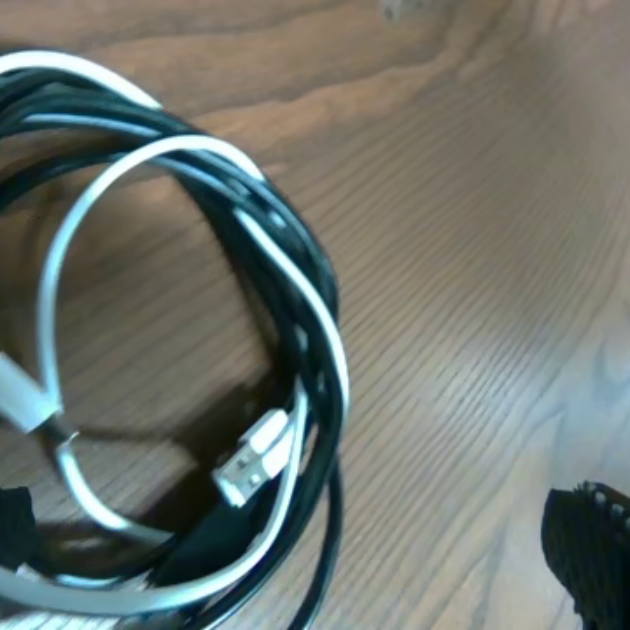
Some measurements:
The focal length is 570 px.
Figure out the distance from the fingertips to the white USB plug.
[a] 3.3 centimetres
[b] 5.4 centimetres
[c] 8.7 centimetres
[b] 5.4 centimetres
